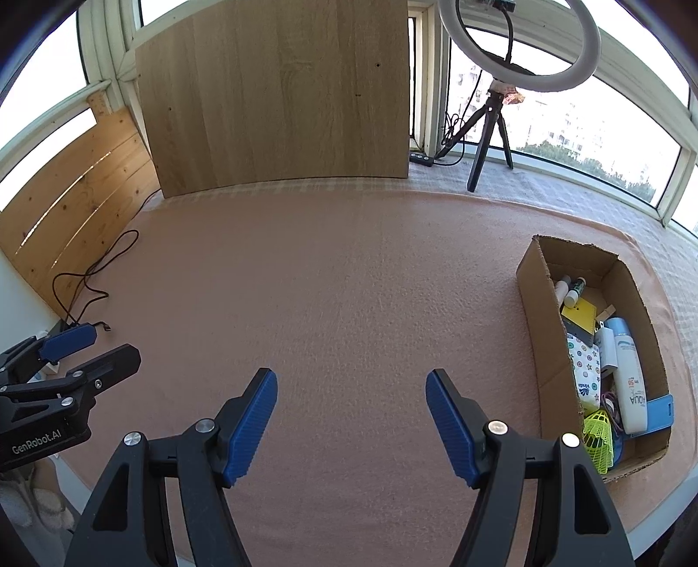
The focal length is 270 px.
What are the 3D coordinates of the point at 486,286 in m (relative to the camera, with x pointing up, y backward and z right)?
(0.019, -0.285, 0.158)

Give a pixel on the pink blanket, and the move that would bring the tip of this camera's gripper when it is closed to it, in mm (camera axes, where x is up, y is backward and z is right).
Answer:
[349,284], offset (57, -171, -2)

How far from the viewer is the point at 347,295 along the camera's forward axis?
29.1 centimetres

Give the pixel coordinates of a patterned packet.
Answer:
(583,362)

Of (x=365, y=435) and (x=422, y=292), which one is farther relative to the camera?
(x=422, y=292)

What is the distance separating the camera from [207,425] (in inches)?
2.69

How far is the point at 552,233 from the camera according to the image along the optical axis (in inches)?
13.27

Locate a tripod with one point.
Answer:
(489, 131)

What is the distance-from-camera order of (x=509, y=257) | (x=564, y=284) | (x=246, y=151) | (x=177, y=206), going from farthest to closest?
(x=177, y=206) → (x=246, y=151) → (x=509, y=257) → (x=564, y=284)

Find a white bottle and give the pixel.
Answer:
[628, 375]

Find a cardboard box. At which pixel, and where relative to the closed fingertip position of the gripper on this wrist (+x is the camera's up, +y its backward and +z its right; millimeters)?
[541, 323], offset (16, -87, 188)

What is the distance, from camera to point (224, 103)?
1.153 feet

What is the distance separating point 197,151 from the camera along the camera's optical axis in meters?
0.420

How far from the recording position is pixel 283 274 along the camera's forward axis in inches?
12.46

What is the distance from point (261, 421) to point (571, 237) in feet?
1.630

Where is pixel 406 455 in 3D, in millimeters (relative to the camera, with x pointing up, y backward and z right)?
(-126, -192, 46)

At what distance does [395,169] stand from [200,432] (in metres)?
0.467

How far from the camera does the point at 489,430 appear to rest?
0.068 m

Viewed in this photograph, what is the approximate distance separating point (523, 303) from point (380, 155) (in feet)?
1.075

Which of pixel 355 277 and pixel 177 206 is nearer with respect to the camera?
pixel 355 277

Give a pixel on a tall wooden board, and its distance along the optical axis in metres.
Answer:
(279, 96), 0.346 metres

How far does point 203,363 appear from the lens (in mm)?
253

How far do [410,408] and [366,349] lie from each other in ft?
0.230
